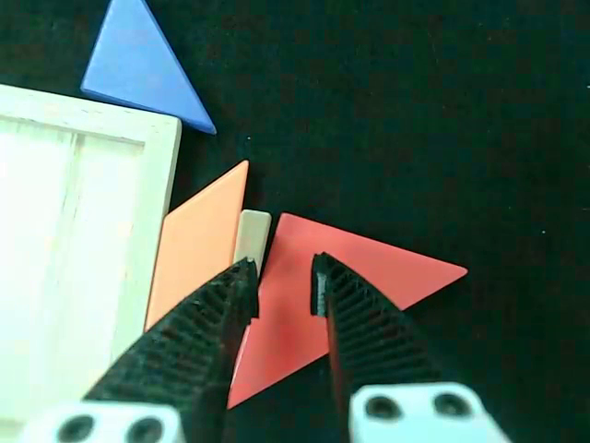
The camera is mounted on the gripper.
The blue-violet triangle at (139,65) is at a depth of 0.144 m.
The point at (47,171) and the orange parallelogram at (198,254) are 0.059 m apart.
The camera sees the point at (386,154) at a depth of 0.154 m.
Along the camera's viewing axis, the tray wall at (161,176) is 0.144 m out.
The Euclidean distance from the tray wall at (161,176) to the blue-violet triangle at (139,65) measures 0.039 m.
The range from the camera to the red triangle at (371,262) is 0.147 m.
